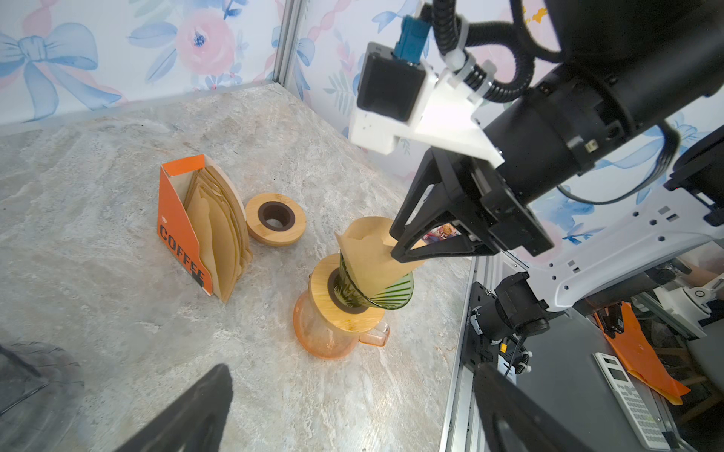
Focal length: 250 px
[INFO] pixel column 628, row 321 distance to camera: 78.0 cm.
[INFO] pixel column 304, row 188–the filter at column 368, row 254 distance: 33.4 cm.
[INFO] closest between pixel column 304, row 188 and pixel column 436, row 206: Pixel column 436, row 206.
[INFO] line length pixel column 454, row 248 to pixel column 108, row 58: 61.0 cm.
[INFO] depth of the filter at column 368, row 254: 23.9 cm.
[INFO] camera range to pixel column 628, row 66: 12.1 cm.
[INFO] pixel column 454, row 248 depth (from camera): 20.0 cm.
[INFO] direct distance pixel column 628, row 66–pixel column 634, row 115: 2.3 cm.
